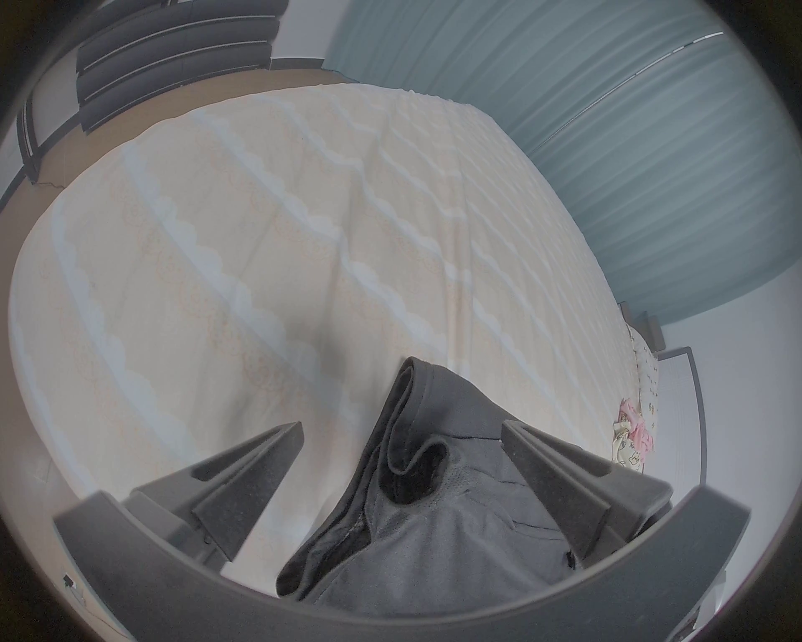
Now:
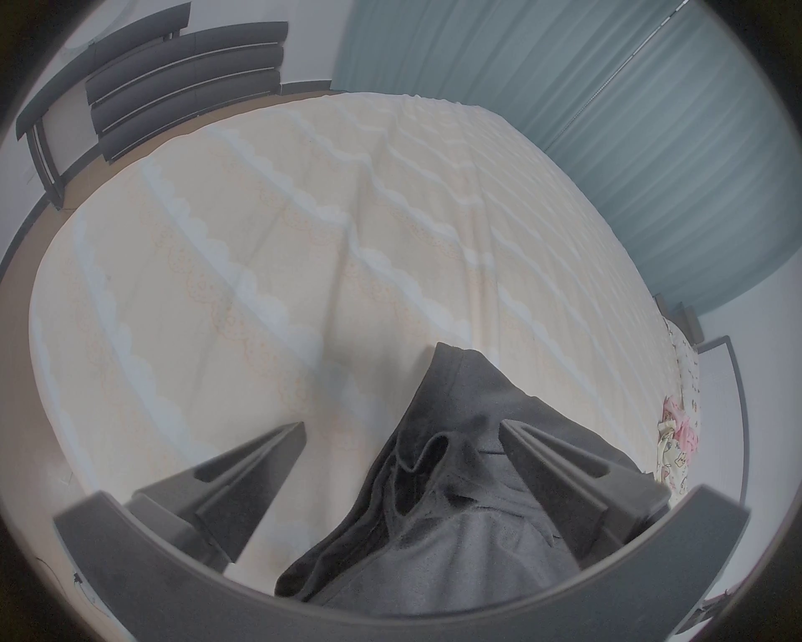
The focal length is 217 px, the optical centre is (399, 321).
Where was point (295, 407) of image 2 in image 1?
[295, 417]
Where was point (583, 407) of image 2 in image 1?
[541, 410]
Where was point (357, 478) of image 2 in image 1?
[350, 475]
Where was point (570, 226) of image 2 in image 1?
[545, 238]
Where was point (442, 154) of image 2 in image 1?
[431, 160]
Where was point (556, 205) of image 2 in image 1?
[534, 216]
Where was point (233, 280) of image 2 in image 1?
[228, 293]
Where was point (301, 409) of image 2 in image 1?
[300, 419]
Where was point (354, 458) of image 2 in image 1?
[346, 459]
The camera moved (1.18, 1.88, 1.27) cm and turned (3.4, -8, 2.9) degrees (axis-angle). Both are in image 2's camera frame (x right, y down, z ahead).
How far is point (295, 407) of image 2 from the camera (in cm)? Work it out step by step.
In image 1: (295, 417)
Lens distortion: too large to triangulate
Depth by eye ≈ 9.4 cm
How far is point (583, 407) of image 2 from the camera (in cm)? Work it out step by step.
In image 1: (541, 410)
Lens distortion: too large to triangulate
Depth by eye ≈ 17.5 cm
